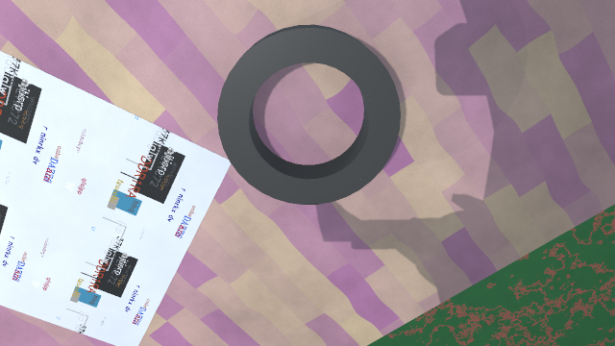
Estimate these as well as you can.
Note to self: check how much farther the point at (x=158, y=198) is from the camera than the point at (x=228, y=41).
=> 4.4 cm
Range to the point at (x=62, y=184)?
=> 29.7 cm
20 cm — is the point at (x=202, y=150) closer than that to the camera? Yes or no?
=> no
Any idea how far the point at (x=228, y=41) is from the point at (x=132, y=213)?
=> 14.9 cm
What's the length of the vector from the point at (x=62, y=184) to the point at (x=202, y=150)?
=> 10.7 cm
What is the distance between the camera and the point at (x=264, y=12)?
=> 25.2 cm
